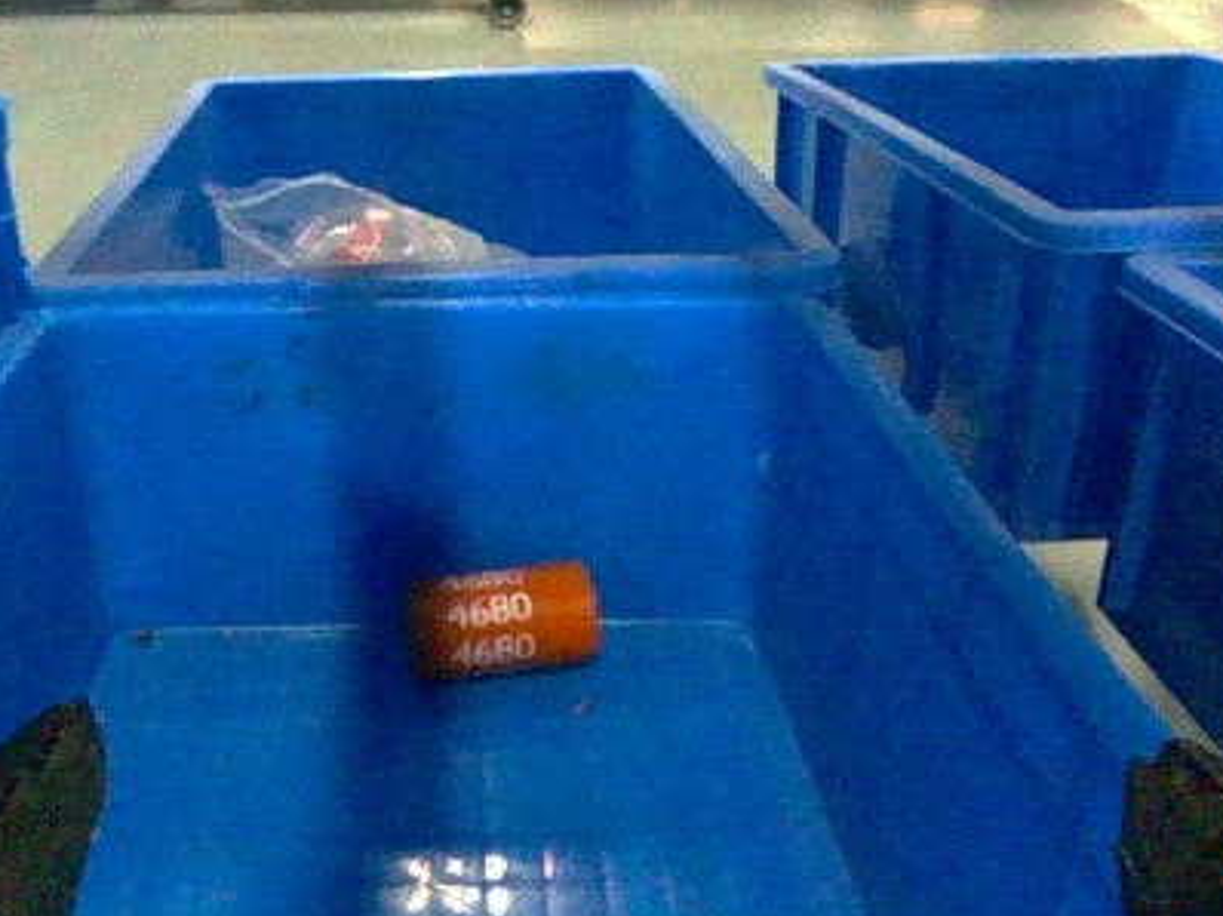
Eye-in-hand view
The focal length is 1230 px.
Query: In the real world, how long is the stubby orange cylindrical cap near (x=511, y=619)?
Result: Taking its longest dimension, the stubby orange cylindrical cap near (x=511, y=619) measures about 79 mm.
